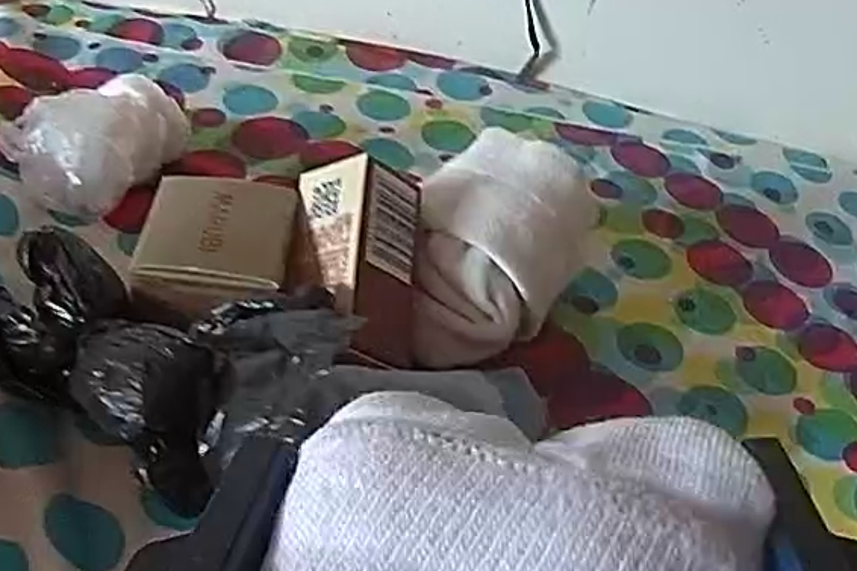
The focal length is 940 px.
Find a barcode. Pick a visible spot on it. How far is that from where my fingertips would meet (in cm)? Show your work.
Where the fingertips would meet: pixel (518, 478), depth ≈ 12.9 cm
Barcode: pixel (391, 199), depth ≈ 28.3 cm
Forward = object depth - fingertip depth = 28.3 - 12.9 = 15.4 cm
Right of the fingertips ≈ -3.7 cm
Down from the fingertips ≈ -4.3 cm
Straight-line distance = √(forward² + right² + down²) = √(15.4² + (-3.7)² + (-4.3)²) = 16.4 cm
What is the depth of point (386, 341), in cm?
26.5
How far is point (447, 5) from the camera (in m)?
0.442
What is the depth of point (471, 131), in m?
0.414
